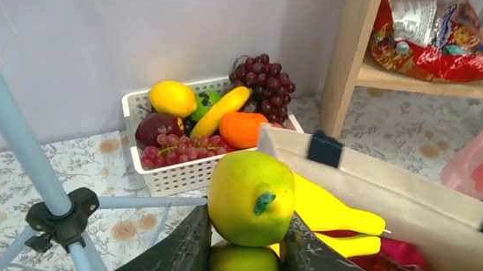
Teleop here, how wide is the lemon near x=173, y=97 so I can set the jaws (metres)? ~0.083 m
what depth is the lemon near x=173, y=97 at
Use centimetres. ~67.3 cm
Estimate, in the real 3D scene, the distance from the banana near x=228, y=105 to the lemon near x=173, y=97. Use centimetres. ~10.1 cm
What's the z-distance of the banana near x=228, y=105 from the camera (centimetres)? ~67.0 cm
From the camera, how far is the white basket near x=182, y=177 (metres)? ~0.635 m
